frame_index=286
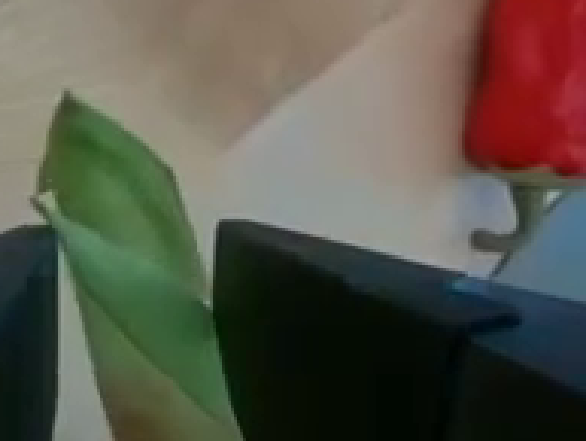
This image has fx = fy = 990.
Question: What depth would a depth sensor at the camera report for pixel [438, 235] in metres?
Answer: 0.295m

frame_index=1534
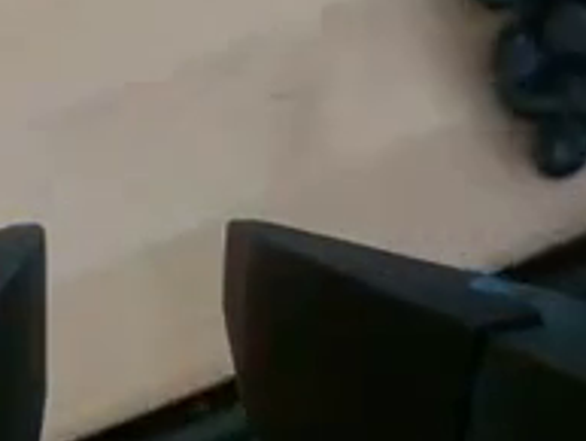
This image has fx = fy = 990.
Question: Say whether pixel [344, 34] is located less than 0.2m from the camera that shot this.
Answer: No

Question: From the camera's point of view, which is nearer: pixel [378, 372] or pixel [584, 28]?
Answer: Pixel [378, 372]

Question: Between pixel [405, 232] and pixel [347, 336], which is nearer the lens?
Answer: Pixel [347, 336]

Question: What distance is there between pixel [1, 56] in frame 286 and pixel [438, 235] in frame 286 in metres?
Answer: 0.165m

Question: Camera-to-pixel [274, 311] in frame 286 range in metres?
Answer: 0.097m

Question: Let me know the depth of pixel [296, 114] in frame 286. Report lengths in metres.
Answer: 0.233m

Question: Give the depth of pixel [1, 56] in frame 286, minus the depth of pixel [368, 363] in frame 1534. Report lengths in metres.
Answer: 0.079m

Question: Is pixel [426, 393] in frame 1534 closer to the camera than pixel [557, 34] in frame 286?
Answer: Yes

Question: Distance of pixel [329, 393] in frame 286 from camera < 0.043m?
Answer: No

